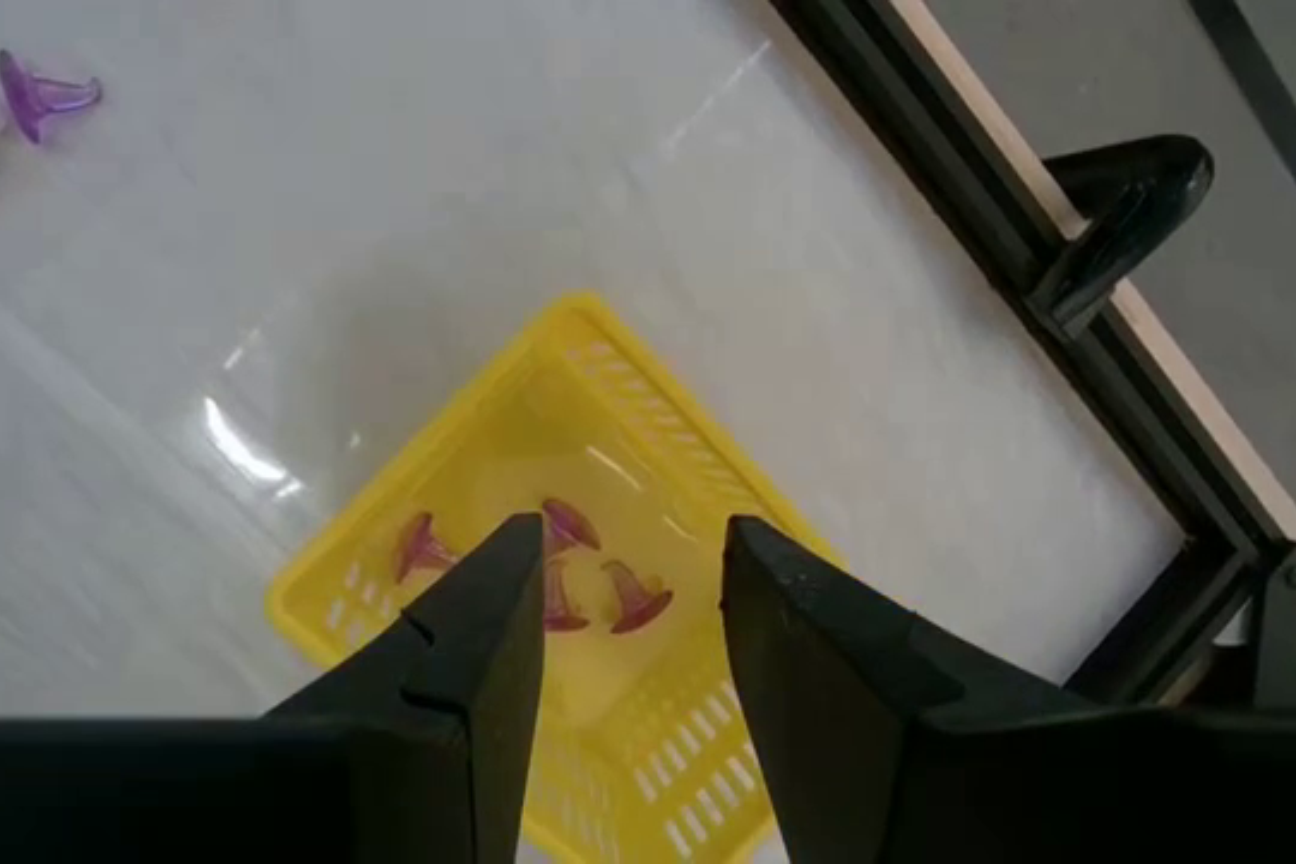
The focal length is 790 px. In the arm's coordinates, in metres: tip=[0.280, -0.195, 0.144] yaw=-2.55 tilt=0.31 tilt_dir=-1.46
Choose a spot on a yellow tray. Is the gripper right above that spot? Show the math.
Yellow tray: pixel (498, 445)
Spot straight below the gripper: (541, 448)
Offset right in the picture ≈ -0.014 m
Offset up in the picture ≈ 0.001 m
Picture right, in the arm's axes = (cos(yaw), sin(yaw)) = (cos(-2.55), sin(-2.55)) = (-0.830, -0.558)
Picture up, in the arm's axes = (-sin(yaw), cos(yaw)) = (0.558, -0.830)
Move = offset right × picture right + offset up × picture up = -0.014 × (-0.830, -0.558) + 0.001 × (0.558, -0.830) = (0.012, 0.007) m
New position = tip + move = (0.280, -0.195) + (0.012, 0.007) = (0.292, -0.188) m
Distance to move = √(0.012² + 0.007²) = 0.014 m
Lined up (within 0.02 m)? 0.014 < 0.02, so yes
